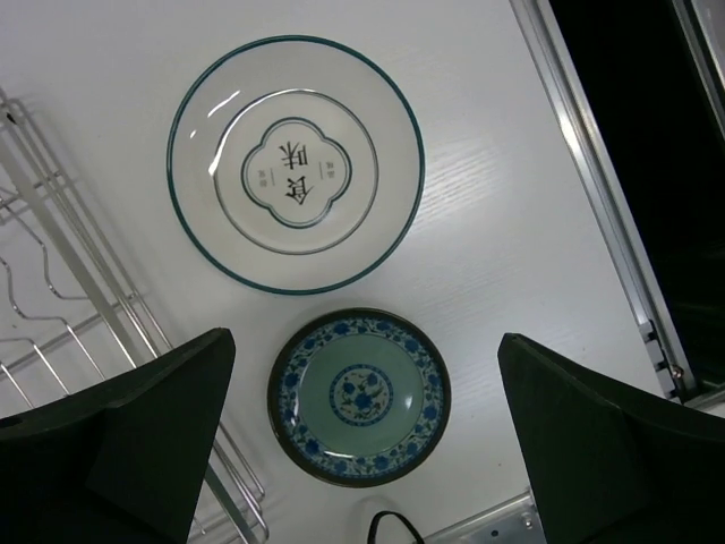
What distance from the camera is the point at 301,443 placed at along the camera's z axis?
0.369 m

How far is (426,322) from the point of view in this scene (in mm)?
377

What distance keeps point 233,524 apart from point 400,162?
33.8 cm

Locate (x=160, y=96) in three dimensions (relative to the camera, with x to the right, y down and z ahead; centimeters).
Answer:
(-17.0, -14.5, 35.6)

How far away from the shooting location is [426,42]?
36.3cm

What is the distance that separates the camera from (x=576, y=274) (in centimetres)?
38.1

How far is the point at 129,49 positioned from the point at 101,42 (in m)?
0.022

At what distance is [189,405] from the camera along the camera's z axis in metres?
0.113

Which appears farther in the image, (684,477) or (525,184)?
(525,184)

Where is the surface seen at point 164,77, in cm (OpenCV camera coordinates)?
(-16.6, -16.1, 35.5)

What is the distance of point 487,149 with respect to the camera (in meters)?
0.370

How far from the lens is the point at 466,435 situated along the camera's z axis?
1.261 feet

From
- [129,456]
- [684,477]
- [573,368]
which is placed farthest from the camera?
[573,368]

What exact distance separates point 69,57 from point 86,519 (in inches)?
15.78

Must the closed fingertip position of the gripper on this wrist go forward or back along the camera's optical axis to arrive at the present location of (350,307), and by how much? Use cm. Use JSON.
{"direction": "forward", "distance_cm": 22.4}

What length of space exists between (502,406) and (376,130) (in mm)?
257

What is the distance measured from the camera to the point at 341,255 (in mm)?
370

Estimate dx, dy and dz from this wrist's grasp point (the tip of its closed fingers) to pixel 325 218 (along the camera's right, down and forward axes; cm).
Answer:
(-3.4, -7.0, 21.8)

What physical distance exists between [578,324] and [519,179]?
0.443ft

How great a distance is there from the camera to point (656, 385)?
391 millimetres

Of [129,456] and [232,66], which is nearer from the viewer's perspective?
[129,456]

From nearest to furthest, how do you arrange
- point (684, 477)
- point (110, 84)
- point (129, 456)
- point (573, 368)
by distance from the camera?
point (684, 477) < point (129, 456) < point (573, 368) < point (110, 84)

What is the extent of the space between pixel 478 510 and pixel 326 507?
13.3 centimetres

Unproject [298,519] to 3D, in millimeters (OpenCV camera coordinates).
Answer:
(-62, 209, 382)

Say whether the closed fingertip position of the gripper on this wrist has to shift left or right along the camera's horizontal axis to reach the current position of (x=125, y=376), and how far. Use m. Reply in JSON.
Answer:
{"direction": "left", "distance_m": 0.053}

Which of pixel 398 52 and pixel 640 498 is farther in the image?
pixel 398 52

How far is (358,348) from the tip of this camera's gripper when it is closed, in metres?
0.225
